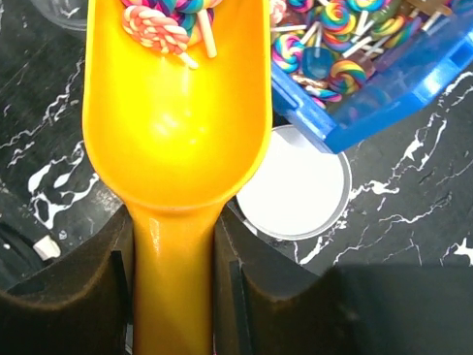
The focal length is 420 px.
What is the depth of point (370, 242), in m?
0.320
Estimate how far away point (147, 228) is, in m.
0.116
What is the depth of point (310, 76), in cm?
28.2
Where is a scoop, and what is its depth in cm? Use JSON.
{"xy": [175, 118], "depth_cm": 14.9}
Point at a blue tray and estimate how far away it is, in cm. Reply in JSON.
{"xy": [418, 67], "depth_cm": 22.8}
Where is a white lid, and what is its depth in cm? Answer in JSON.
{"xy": [293, 198], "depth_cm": 31.7}
